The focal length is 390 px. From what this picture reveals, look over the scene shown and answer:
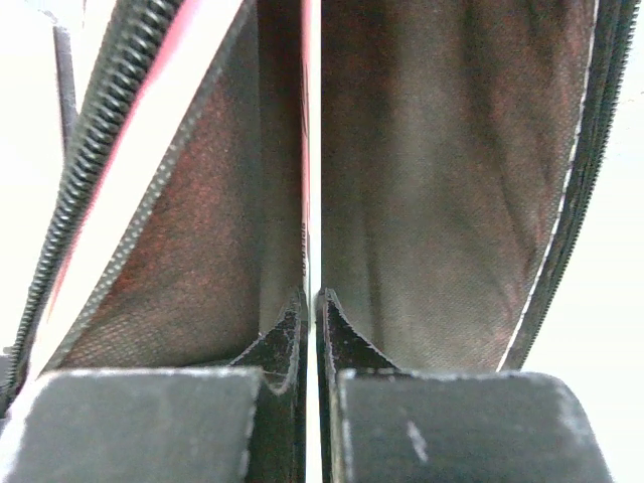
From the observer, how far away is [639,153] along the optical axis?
20.7 centimetres

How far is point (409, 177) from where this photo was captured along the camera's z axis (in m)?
0.21

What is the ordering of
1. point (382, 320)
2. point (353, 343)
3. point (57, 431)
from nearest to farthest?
point (57, 431), point (353, 343), point (382, 320)

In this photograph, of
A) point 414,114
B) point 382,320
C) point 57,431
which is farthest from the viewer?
point 382,320

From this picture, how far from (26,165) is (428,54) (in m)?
0.24

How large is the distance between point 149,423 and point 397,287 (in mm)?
196

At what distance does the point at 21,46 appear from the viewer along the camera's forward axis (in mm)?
221

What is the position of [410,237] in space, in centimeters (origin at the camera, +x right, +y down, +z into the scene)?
(4.9, -0.2, 21.4)

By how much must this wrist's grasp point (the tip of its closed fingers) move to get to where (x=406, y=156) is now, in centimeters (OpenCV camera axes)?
(4.7, -6.6, 5.8)

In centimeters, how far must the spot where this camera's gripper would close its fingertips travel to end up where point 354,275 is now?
7.5

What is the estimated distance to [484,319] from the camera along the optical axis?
0.21 metres

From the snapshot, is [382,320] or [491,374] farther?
[382,320]

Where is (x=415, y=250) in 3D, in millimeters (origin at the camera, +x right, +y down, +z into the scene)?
(52, 4, 214)

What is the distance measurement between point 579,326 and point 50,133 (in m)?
0.34

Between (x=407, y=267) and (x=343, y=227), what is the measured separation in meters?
0.04

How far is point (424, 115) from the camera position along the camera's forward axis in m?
0.20

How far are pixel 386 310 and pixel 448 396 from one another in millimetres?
193

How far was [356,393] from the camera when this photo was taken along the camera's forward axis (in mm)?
33

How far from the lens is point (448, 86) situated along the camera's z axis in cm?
19.4

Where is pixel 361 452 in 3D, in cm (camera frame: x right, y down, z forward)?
(0.3, 1.7, 3.1)

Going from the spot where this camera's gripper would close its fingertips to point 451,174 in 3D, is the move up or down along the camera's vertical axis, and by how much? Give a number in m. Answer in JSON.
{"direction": "up", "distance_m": 0.056}

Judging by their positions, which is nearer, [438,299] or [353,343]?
[353,343]

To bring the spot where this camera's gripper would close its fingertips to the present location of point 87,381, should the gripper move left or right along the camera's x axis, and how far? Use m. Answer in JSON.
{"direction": "left", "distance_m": 0.018}

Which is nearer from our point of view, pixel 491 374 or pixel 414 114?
pixel 491 374

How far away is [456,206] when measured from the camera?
205mm

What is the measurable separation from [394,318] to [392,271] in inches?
1.08

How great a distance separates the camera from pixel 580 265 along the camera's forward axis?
0.741 feet
